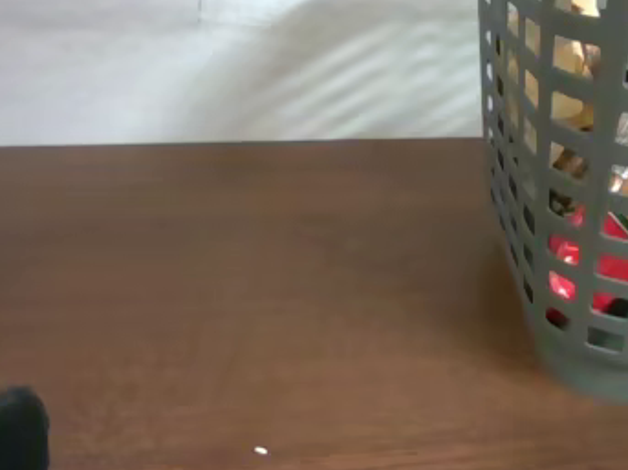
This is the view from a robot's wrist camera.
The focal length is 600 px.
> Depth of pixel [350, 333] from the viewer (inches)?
14.6 inches.
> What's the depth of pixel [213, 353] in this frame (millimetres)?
367 millimetres.
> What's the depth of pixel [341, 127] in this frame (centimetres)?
61.7 centimetres.
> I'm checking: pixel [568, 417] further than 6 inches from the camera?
Yes.
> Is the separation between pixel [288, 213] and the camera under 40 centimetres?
No.
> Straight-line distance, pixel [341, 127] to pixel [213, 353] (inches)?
12.6 inches.
